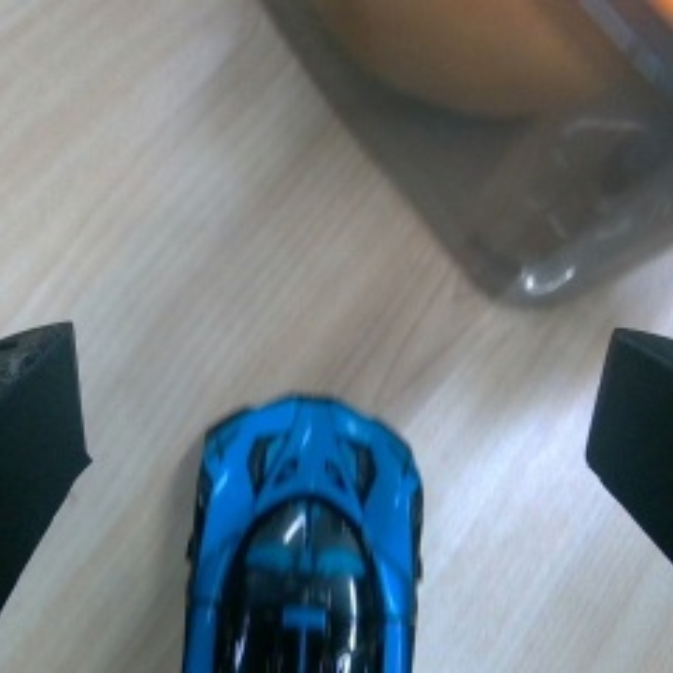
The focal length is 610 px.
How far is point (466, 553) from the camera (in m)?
0.20
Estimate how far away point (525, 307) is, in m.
0.22
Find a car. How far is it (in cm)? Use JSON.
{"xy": [307, 500], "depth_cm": 17.7}
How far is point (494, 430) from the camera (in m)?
0.21
